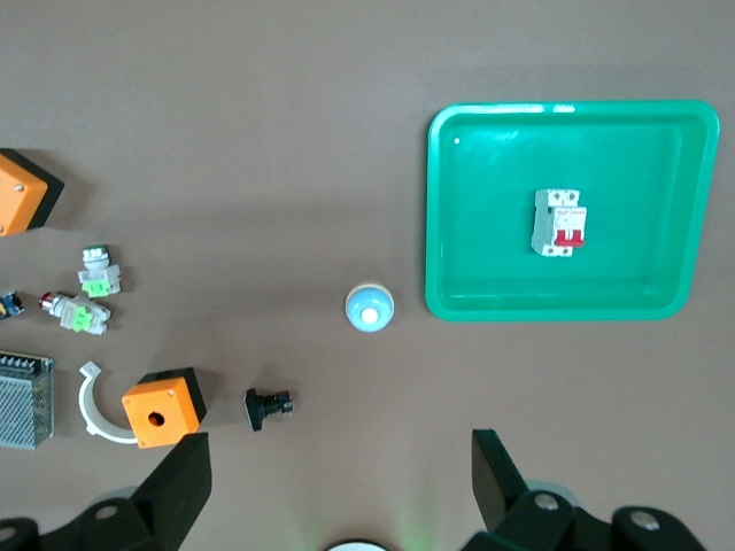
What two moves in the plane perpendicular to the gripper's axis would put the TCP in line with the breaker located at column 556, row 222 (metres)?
right by 0.223 m, up by 0.082 m

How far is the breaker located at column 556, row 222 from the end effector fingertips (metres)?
0.418 m

